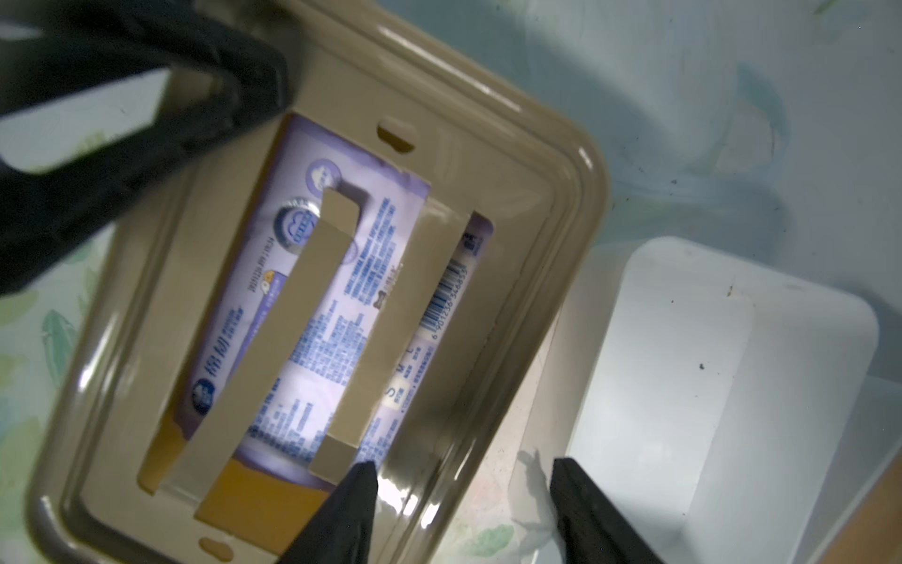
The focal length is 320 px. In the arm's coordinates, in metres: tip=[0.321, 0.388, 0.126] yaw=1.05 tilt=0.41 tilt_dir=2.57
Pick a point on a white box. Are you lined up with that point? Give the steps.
White box: at (683, 366)
Spot straight below the gripper: (456, 445)
Gap right in the image ~ 0.150 m
Gap up in the image ~ 0.000 m
Image right, in the arm's axes = (cos(yaw), sin(yaw)) = (cos(1.05), sin(1.05)) = (0.498, 0.867)
Image up, in the arm's axes = (-sin(yaw), cos(yaw)) = (-0.867, 0.498)
Move = gap right * image right + gap up * image up = 0.150 * (0.498, 0.867) + 0.000 * (-0.867, 0.498) = (0.075, 0.130) m
Goal = tip + move = (0.321, 0.388) + (0.075, 0.130) = (0.396, 0.518) m
Length of the move = sqrt(0.075**2 + 0.130**2) = 0.150 m
Lined up (within 0.02 m)? 0.150 >= 0.02, so no
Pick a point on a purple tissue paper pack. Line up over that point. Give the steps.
Purple tissue paper pack: at (332, 313)
Spot straight below the gripper: (456, 445)
Gap right in the image ~ -0.047 m
Gap up in the image ~ 0.042 m
Image right, in the arm's axes = (cos(yaw), sin(yaw)) = (cos(1.05), sin(1.05)) = (0.498, 0.867)
Image up, in the arm's axes = (-sin(yaw), cos(yaw)) = (-0.867, 0.498)
Move = gap right * image right + gap up * image up = -0.047 * (0.498, 0.867) + 0.042 * (-0.867, 0.498) = (-0.060, -0.020) m
Goal = tip + move = (0.321, 0.388) + (-0.060, -0.020) = (0.261, 0.368) m
Length of the move = sqrt((-0.060)**2 + (-0.020)**2) = 0.063 m
Lined up to begin with (within 0.02 m)? 0.063 >= 0.02, so no
